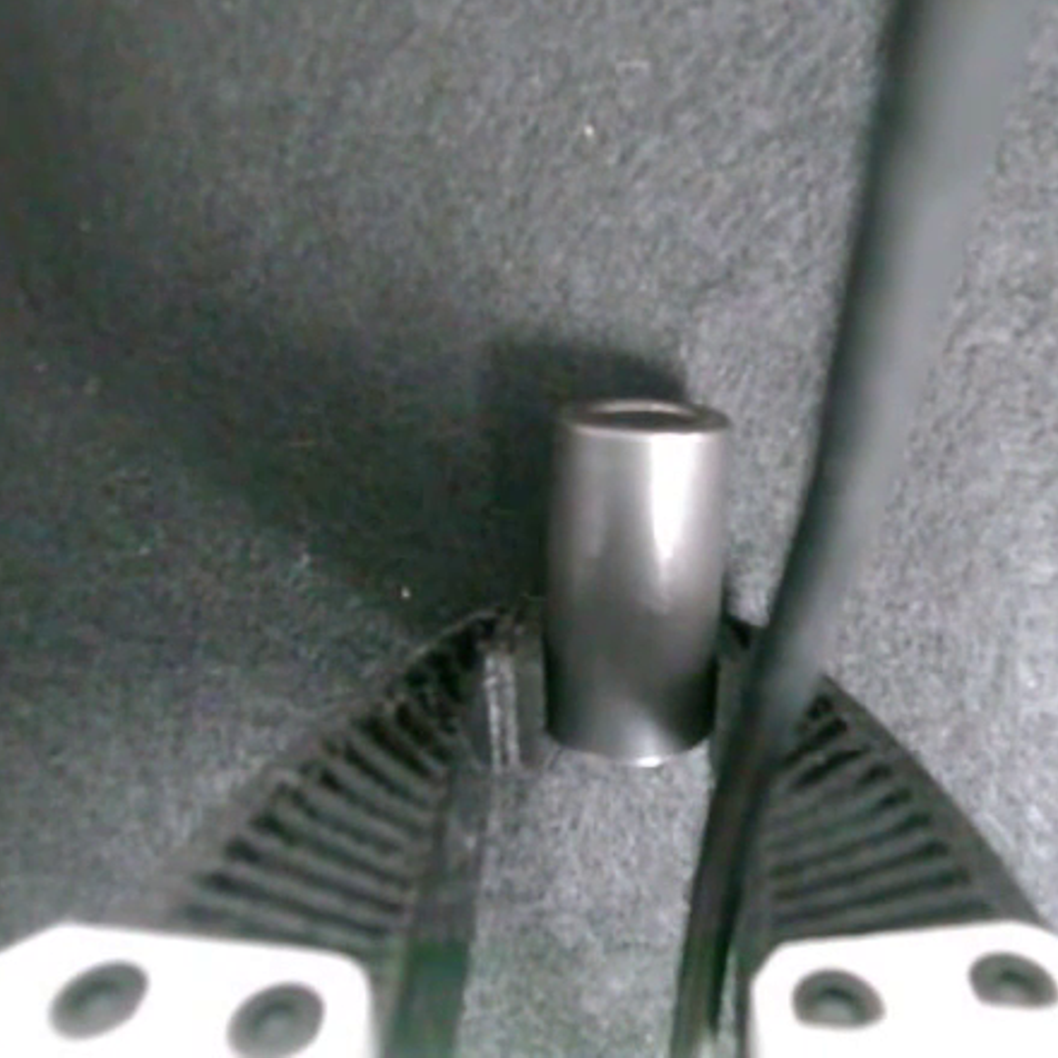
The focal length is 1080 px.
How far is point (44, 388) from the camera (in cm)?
17.2
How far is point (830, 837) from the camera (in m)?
0.093
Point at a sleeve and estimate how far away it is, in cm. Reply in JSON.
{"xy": [636, 554], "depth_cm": 12.5}
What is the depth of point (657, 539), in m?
0.125
